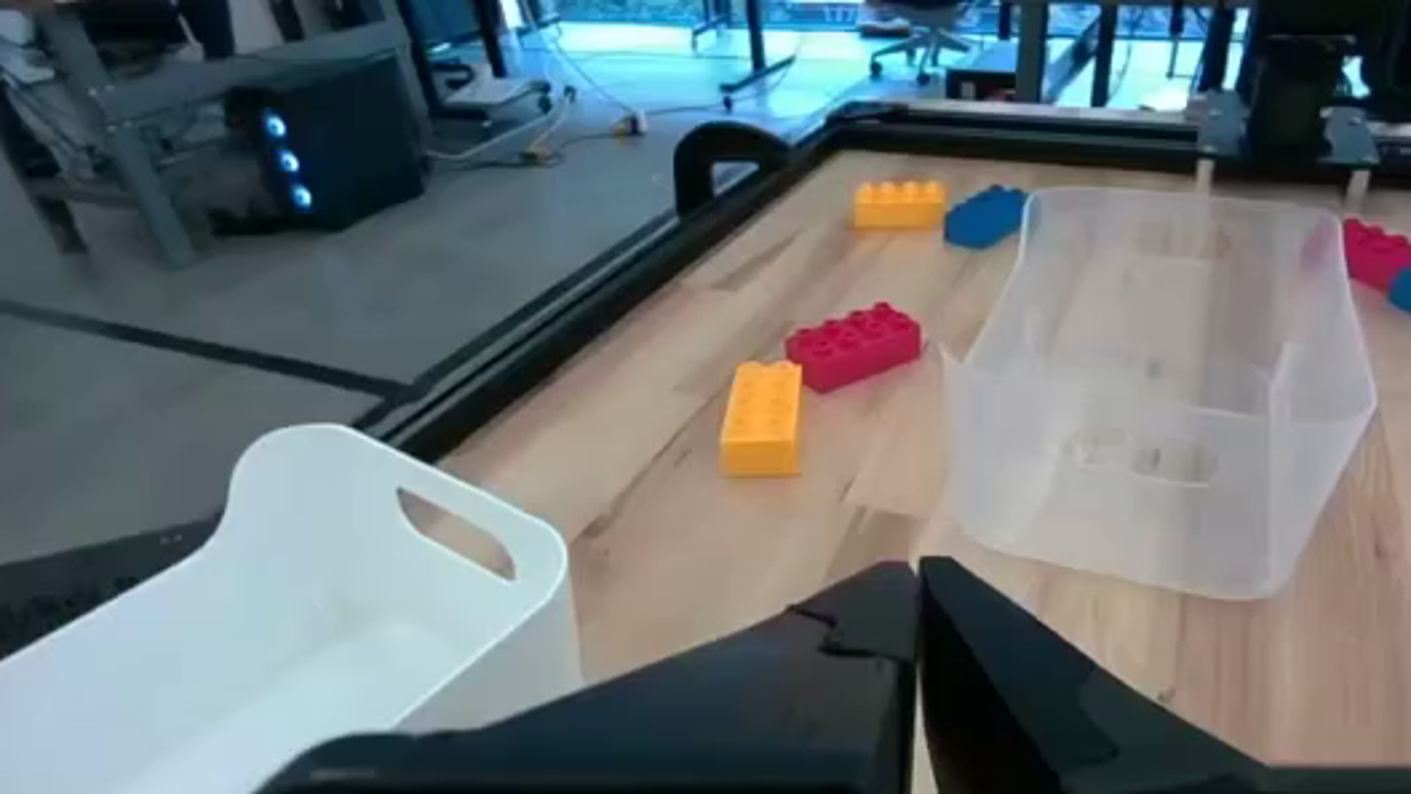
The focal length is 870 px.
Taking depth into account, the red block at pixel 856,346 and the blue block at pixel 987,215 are 21 centimeters apart.
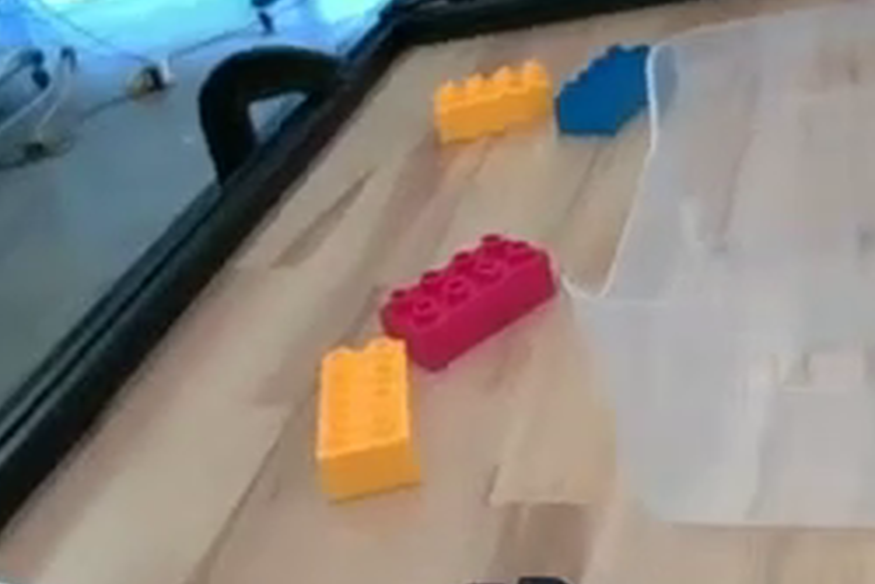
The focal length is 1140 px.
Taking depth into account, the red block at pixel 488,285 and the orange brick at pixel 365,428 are 10 centimeters apart.
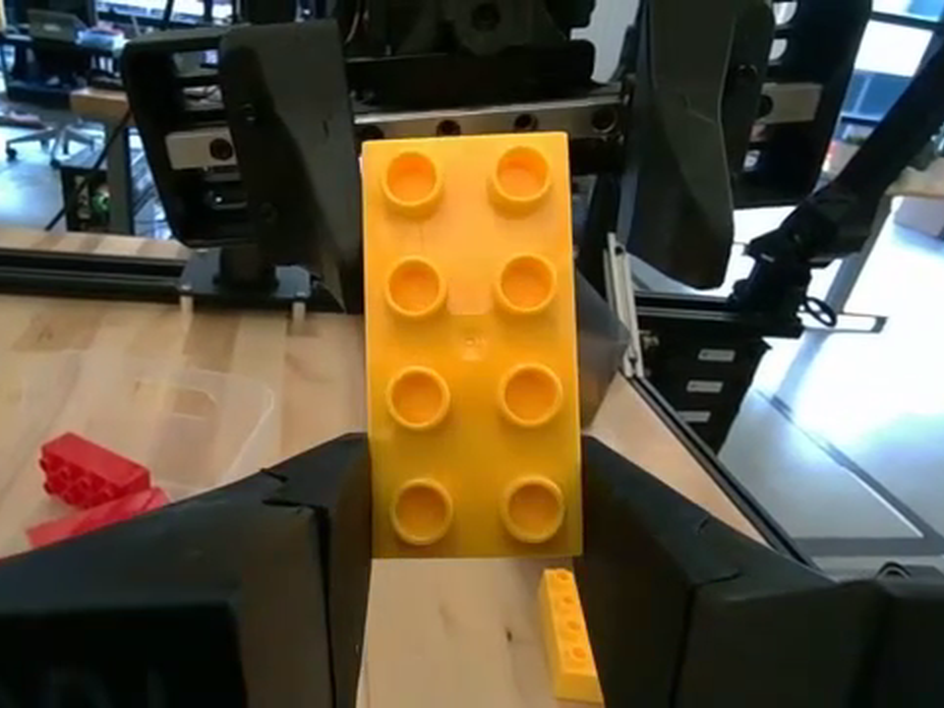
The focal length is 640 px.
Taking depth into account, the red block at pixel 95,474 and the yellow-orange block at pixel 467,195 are 32 centimeters apart.
